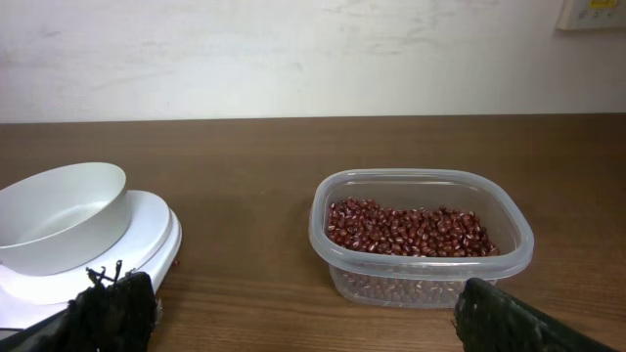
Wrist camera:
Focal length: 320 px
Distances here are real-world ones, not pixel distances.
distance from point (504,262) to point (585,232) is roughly 19 cm
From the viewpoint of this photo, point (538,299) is 26 cm away.
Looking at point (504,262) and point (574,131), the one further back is point (574,131).
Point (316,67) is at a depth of 56 cm.
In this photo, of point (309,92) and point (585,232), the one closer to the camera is point (585,232).
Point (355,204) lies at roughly 30 cm from the camera.
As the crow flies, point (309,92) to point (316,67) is 5 cm.
